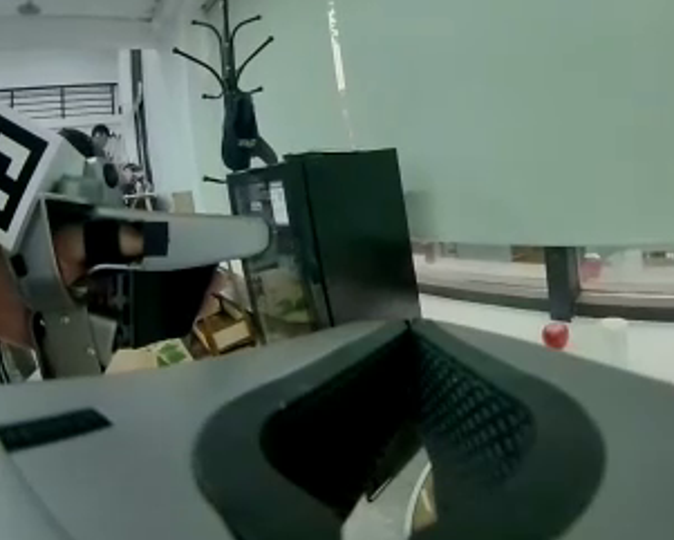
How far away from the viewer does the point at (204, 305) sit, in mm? 262
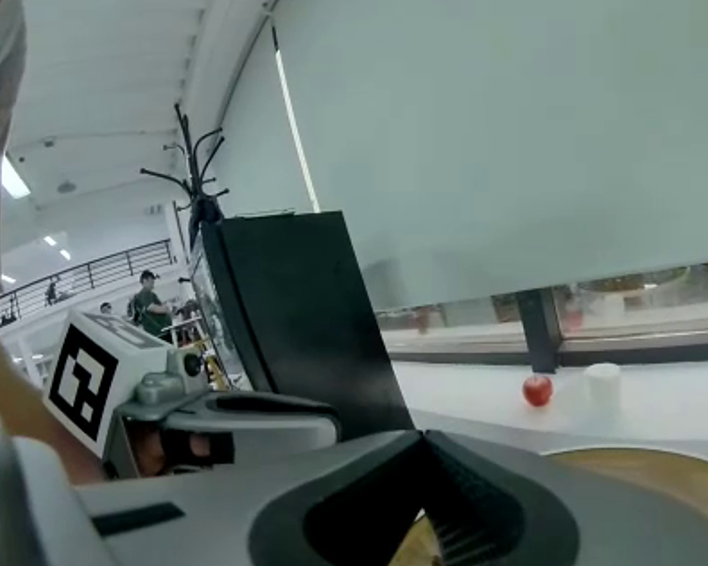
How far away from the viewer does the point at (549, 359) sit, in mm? 634
